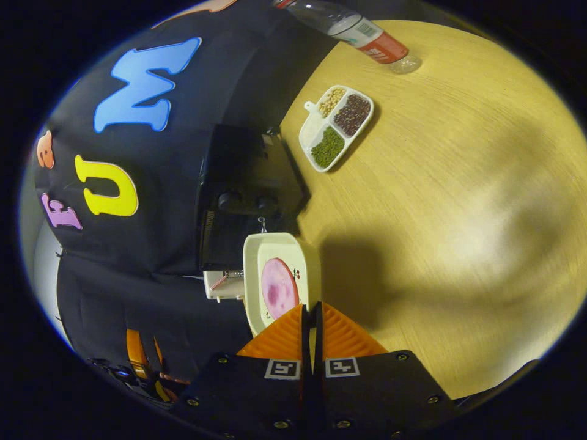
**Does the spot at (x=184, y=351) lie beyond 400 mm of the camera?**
yes

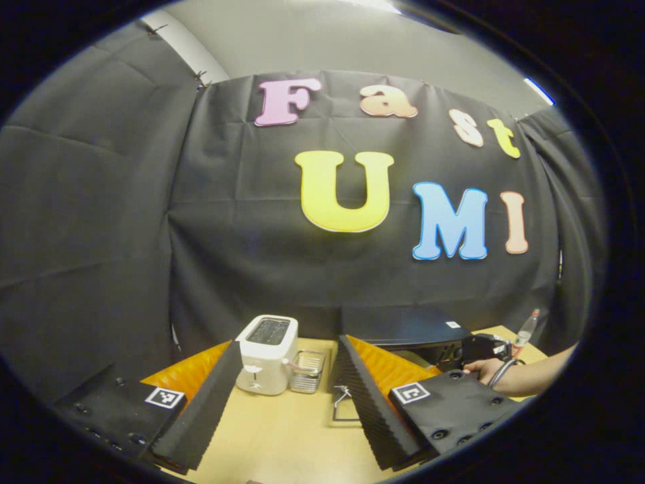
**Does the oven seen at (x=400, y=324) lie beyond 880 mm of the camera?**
no

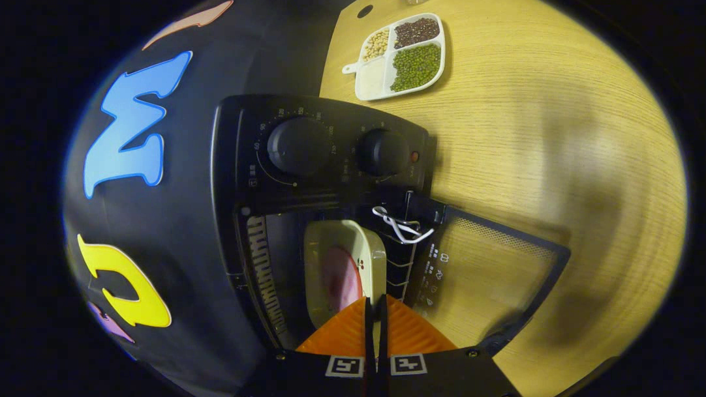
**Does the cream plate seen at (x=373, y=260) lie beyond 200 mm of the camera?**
no

